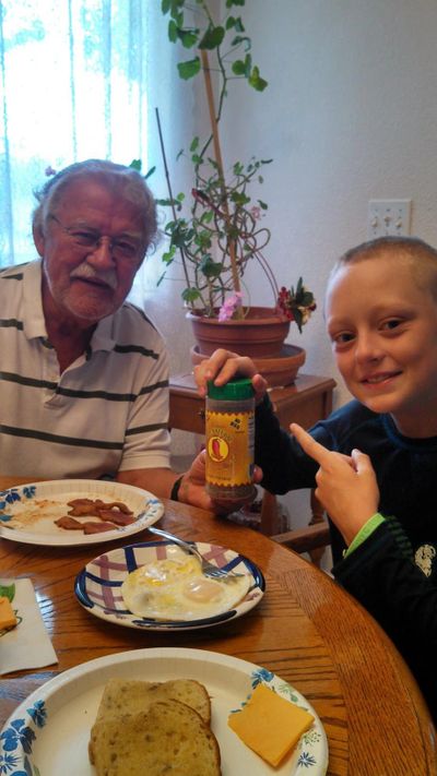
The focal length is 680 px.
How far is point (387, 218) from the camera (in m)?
1.992
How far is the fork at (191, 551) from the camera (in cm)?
84.9
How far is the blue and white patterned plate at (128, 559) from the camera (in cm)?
80.8
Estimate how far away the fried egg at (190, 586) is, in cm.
79.0
